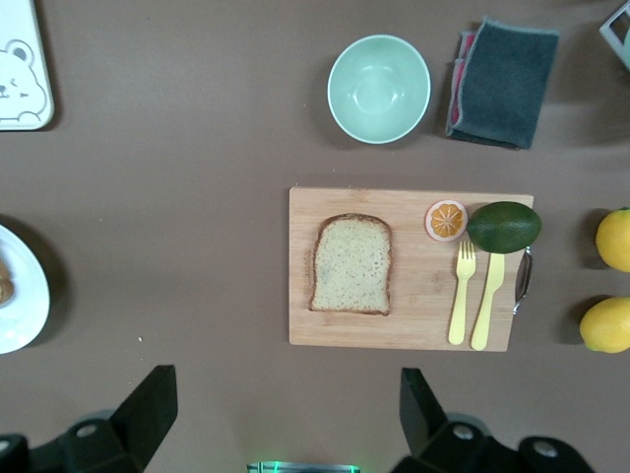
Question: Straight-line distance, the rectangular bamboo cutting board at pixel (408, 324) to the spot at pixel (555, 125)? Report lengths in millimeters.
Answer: 338

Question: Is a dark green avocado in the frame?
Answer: Yes

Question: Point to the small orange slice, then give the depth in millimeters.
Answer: (446, 219), 519 millimeters

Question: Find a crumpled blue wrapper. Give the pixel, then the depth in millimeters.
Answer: Not in view

